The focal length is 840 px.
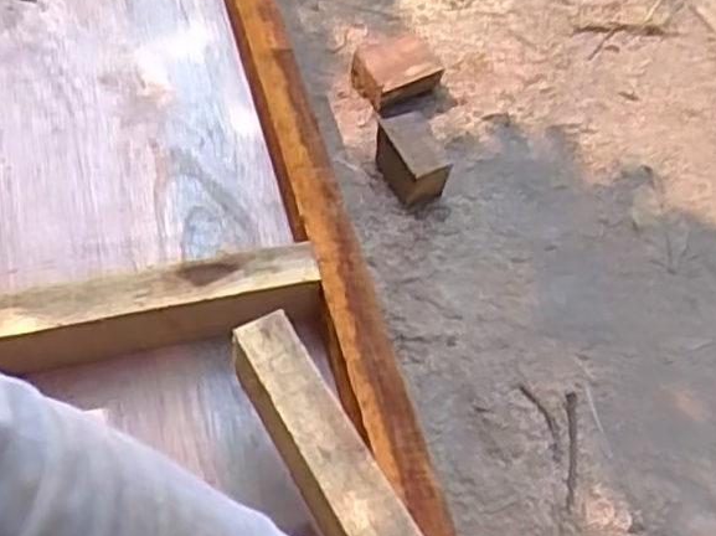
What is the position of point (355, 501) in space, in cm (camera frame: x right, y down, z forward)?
(-0.1, 13.0, 46.4)

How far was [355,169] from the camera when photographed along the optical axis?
803 mm

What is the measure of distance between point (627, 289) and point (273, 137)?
1.104 ft

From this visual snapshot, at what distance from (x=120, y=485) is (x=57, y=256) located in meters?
0.440

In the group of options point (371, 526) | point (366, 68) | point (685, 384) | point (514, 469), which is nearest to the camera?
point (371, 526)

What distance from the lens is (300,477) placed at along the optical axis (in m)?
0.491

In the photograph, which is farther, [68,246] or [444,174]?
[444,174]

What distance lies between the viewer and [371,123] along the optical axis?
0.826 metres

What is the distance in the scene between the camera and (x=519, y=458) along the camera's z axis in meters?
0.655

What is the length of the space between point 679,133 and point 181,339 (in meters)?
0.543

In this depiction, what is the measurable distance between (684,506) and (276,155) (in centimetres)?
42.1

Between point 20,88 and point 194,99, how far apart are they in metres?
0.158

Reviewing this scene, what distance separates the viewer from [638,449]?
67.4 centimetres

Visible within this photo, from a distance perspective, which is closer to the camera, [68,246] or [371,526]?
[371,526]

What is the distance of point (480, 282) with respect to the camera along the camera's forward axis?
0.743m

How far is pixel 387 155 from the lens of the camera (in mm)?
779

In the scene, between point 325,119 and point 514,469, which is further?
point 325,119

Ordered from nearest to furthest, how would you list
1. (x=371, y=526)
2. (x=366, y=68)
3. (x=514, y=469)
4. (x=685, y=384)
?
1. (x=371, y=526)
2. (x=514, y=469)
3. (x=685, y=384)
4. (x=366, y=68)

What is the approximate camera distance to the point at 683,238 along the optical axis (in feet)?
2.572

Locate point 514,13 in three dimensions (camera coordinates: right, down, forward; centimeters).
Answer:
(16.7, -27.3, 92.4)

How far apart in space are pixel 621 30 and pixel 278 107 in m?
0.429

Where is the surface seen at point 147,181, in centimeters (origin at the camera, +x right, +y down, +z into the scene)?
(-18.0, -7.4, 71.2)

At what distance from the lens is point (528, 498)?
25.16 inches
